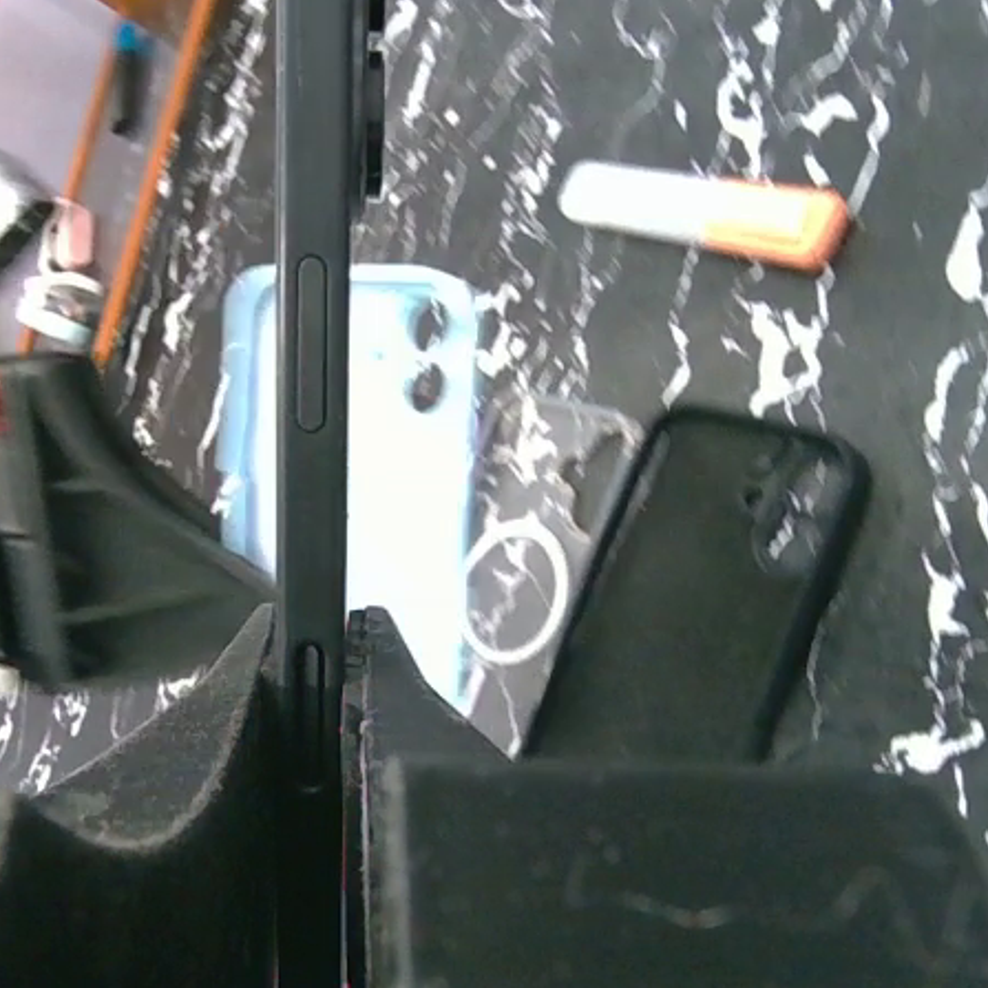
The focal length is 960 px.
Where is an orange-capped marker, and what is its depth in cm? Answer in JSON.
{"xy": [703, 211], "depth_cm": 33.0}
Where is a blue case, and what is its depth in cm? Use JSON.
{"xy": [416, 447], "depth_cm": 28.6}
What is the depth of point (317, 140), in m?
0.096
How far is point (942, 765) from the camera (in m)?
0.245
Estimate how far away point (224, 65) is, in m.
0.703
